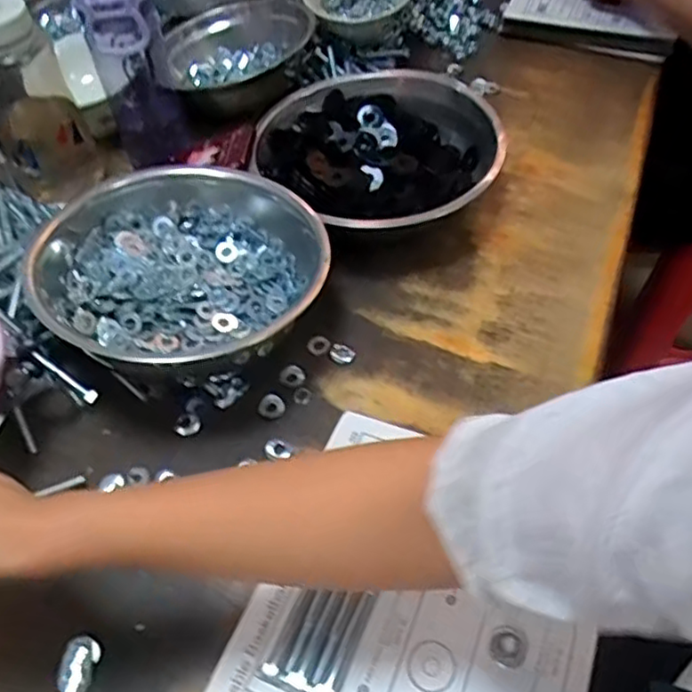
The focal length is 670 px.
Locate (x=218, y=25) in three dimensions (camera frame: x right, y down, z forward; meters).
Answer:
(-0.156, -0.393, 0.819)

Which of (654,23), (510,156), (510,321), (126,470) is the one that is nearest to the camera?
(126,470)

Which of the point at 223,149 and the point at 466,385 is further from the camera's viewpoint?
the point at 223,149

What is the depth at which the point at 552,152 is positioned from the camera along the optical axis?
762 mm

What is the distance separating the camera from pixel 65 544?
0.335 meters

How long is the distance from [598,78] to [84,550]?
832mm

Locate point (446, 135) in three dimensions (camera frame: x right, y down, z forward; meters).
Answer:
(0.113, -0.239, 0.758)

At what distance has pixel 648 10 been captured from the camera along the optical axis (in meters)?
0.830

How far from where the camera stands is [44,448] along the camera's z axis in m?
0.555

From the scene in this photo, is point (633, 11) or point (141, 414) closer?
point (141, 414)

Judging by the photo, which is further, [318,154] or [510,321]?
[318,154]

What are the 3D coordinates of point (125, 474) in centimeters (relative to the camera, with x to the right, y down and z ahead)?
(-17.7, 10.3, 53.7)

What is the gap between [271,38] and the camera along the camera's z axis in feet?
2.782

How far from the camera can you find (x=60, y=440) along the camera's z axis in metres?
0.560

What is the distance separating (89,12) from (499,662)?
0.648 meters

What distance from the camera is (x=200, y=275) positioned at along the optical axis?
63.0 centimetres

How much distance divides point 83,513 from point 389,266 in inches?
15.77

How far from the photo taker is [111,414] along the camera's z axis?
57.2cm

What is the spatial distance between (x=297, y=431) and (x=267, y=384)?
5.3 cm

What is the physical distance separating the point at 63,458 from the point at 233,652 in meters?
0.218

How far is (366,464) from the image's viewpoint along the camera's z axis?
34.8 centimetres

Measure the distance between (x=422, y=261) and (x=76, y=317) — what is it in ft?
1.078

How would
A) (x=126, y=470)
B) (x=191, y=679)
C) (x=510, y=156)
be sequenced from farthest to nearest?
(x=510, y=156) > (x=126, y=470) > (x=191, y=679)
